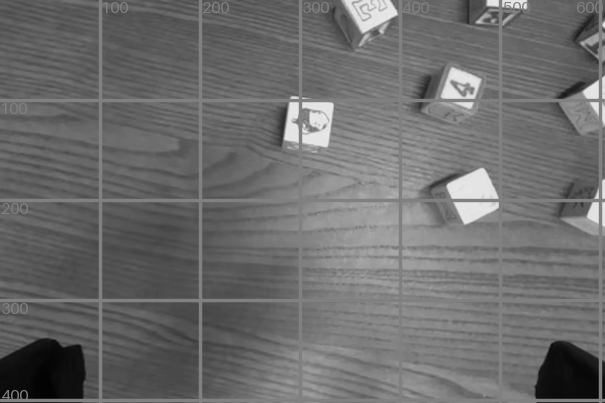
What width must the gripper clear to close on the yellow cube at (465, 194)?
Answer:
1.6 inches
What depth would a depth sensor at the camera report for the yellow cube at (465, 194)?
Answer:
12.2 inches
